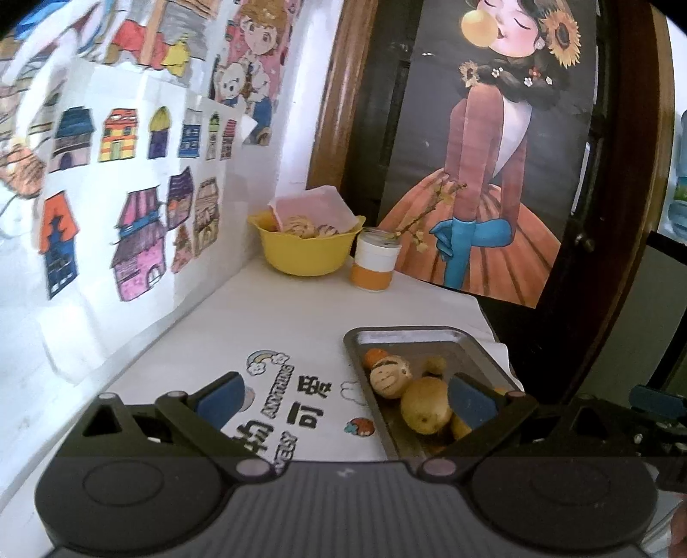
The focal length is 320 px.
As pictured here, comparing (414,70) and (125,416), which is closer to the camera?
(125,416)

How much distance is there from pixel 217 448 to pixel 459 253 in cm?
93.5

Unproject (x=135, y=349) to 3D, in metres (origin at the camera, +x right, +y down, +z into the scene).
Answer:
(-0.239, 0.059, 0.300)

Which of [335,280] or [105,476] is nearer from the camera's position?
[105,476]

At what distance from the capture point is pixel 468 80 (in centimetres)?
69.2

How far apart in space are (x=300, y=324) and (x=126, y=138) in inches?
13.06

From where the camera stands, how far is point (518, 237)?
2.815 ft

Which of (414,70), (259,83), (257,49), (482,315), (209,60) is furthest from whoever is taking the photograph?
(414,70)

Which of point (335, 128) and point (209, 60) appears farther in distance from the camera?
point (335, 128)

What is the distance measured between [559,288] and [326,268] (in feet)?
2.689

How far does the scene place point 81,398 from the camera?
0.698 ft

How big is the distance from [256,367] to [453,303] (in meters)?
0.429

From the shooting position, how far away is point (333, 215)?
592 millimetres

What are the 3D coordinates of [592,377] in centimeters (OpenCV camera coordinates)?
(73.0, 23.6, 71.2)

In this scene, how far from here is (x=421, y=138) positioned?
785mm

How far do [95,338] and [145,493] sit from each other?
0.850 feet

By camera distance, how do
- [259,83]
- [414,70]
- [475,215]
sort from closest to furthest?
1. [259,83]
2. [414,70]
3. [475,215]

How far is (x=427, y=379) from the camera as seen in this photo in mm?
308

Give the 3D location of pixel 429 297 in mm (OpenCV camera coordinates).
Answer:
(169, -1, 630)

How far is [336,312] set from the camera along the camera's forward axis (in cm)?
50.5

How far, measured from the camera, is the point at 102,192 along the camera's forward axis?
0.198 metres

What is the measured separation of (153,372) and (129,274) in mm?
110

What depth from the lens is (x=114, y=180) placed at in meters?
0.206
